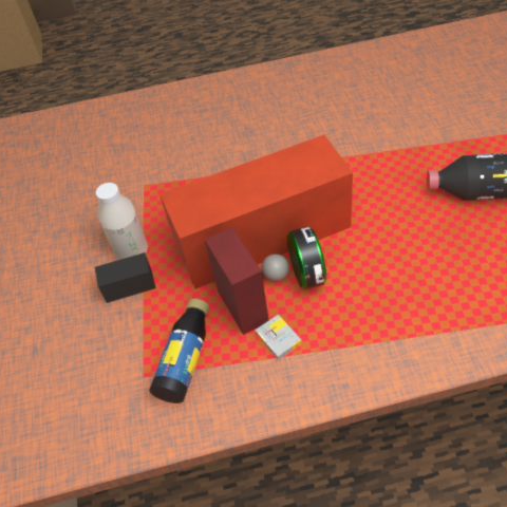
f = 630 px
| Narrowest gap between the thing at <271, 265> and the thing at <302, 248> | 0.006 meters |
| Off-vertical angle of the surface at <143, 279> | 1 deg |
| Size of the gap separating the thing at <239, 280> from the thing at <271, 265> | 0.025 meters |
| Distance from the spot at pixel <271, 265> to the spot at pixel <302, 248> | 0.064 meters |
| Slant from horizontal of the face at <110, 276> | 1 deg |
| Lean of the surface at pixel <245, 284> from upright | 1 deg |
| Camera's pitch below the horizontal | 52 deg |
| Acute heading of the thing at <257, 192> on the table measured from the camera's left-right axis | 23 deg |
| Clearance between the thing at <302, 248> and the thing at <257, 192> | 0.007 meters |
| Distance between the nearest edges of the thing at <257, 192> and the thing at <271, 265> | 0.011 meters |
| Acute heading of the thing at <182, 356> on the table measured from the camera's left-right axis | 76 deg |
